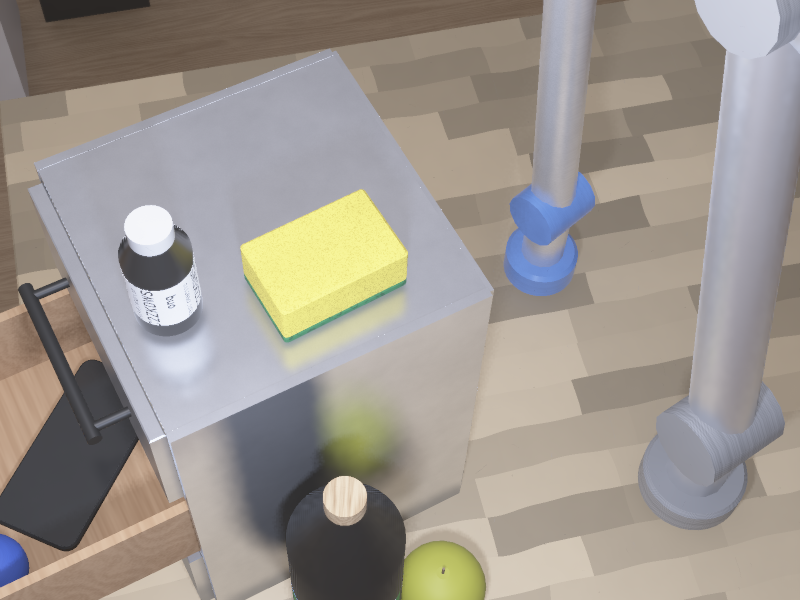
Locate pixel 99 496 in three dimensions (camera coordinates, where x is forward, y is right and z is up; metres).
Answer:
(1.080, -0.245, -0.160)

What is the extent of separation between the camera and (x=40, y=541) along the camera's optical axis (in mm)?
1065

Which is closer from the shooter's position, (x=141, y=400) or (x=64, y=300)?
(x=141, y=400)

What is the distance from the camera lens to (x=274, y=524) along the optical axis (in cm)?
106.8

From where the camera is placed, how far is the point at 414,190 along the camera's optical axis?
38.17 inches

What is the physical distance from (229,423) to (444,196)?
22.93 inches

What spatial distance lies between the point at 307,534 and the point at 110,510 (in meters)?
0.226

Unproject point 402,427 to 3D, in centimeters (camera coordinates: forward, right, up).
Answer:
(103.7, 0.2, -10.0)

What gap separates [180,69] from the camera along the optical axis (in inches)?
98.78

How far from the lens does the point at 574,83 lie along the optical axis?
1.102 meters

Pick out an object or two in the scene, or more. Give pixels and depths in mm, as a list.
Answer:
- bottle (160,272): 839 mm

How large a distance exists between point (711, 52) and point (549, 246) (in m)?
0.388

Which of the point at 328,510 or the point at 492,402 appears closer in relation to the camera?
the point at 328,510

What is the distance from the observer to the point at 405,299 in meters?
0.922

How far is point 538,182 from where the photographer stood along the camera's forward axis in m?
1.218

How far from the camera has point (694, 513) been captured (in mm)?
1195

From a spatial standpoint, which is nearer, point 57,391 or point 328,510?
point 328,510

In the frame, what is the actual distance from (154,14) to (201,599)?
1667 millimetres
